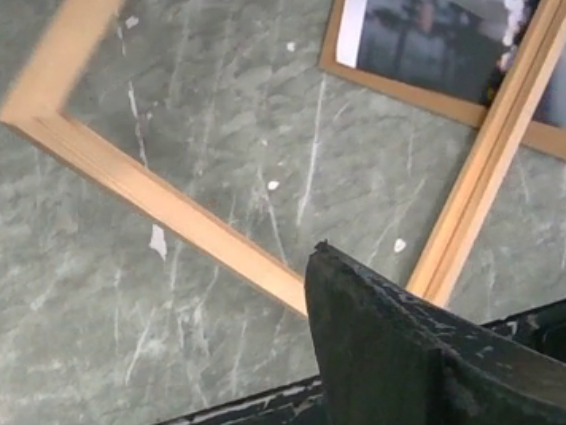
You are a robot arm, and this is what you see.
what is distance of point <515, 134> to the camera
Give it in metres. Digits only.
0.524
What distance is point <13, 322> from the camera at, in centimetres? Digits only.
39.6
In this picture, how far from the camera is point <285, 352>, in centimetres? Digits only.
47.8
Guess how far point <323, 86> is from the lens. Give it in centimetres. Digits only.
48.4
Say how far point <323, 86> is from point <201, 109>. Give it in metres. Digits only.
0.091
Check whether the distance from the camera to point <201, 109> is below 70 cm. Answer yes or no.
Yes.
